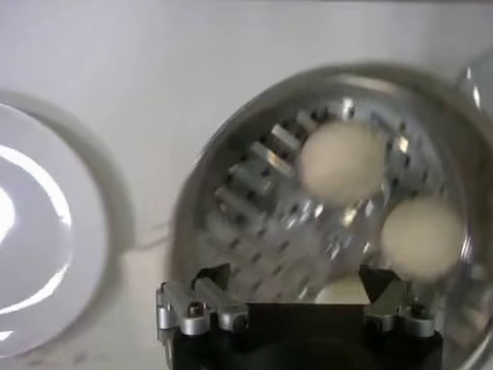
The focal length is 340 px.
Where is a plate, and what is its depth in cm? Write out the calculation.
Location: (26, 251)
Endpoints: (26, 115), (26, 350)
Apparent span = 350 - 115 = 235 px
True span ≈ 29.1 cm
Depth = focal length · true span / apparent span = 340 · 29.1 / 235 = 42.1 cm
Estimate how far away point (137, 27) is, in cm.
40.8
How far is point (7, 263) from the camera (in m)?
0.421
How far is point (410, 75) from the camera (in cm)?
24.7
